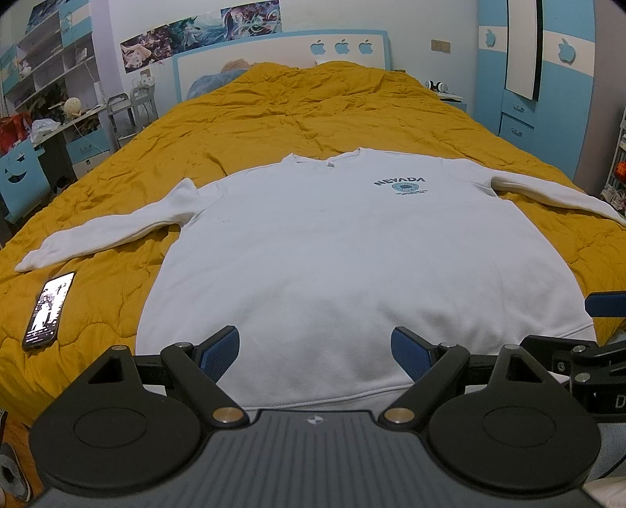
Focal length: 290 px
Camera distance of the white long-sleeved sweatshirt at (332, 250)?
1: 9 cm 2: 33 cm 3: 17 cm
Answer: 2
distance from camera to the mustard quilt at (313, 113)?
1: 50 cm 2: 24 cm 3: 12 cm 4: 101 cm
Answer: 4
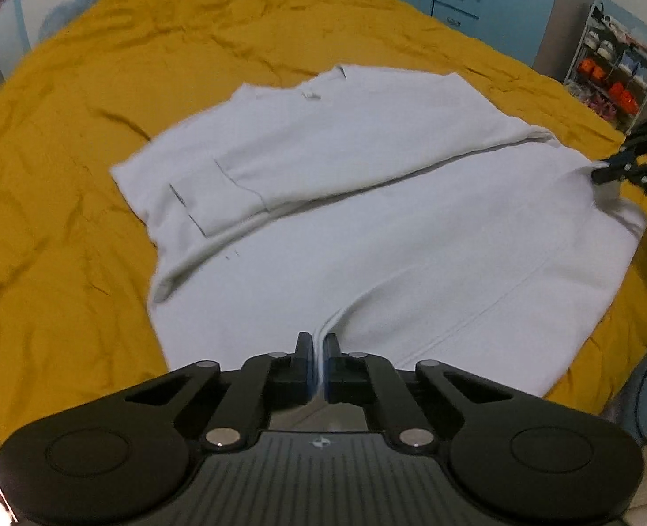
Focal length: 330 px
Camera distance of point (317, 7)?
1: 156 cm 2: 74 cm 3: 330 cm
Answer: 2
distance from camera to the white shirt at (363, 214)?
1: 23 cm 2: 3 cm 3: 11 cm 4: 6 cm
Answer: 1
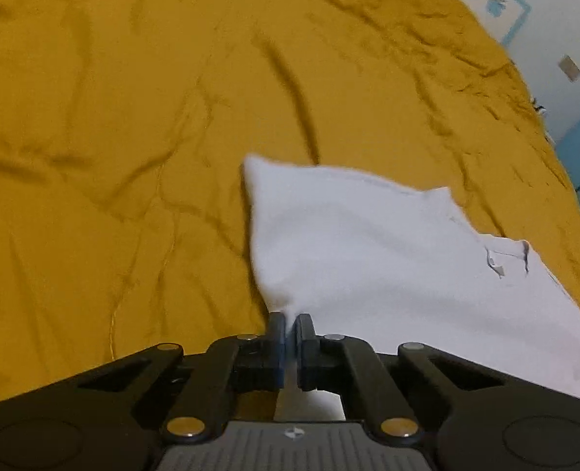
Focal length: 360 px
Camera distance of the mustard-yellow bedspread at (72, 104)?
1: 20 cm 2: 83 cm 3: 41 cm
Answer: 1
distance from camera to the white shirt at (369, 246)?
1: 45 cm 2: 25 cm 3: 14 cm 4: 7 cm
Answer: 2
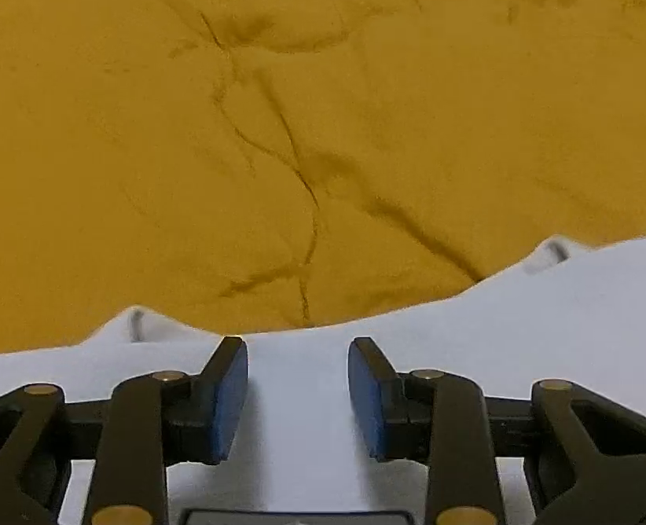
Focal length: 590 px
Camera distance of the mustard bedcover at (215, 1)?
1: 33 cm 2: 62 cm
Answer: 1
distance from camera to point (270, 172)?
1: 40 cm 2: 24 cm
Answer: 2
